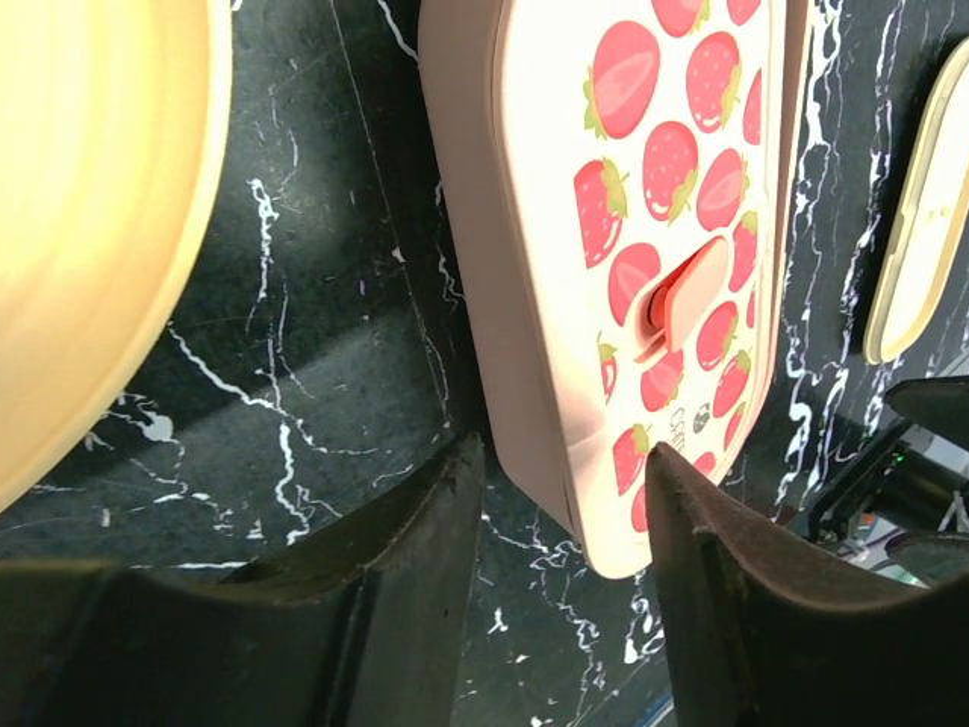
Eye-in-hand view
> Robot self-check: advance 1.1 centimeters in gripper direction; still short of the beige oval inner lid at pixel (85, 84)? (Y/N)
Y.
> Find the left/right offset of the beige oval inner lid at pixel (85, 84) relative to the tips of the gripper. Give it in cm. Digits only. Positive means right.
-7.8
